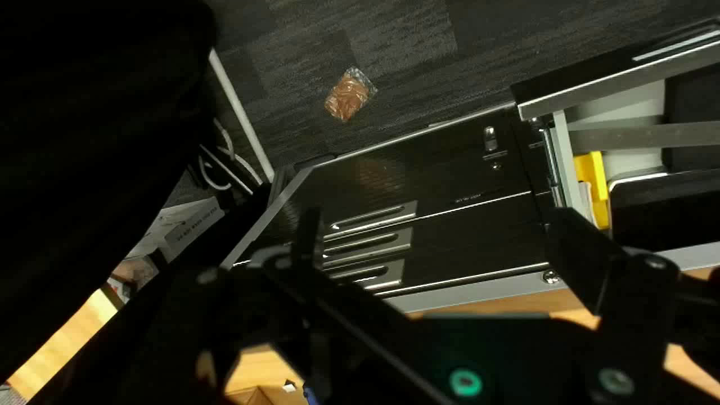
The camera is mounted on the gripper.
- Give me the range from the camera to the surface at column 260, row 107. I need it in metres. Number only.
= 1.381
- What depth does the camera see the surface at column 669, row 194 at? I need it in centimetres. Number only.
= 45.1
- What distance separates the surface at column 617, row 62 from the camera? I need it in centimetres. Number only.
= 39.9
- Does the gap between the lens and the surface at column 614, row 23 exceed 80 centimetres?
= yep
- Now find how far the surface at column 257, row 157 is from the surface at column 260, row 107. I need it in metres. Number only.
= 0.181
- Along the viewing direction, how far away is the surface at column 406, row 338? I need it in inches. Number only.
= 3.0
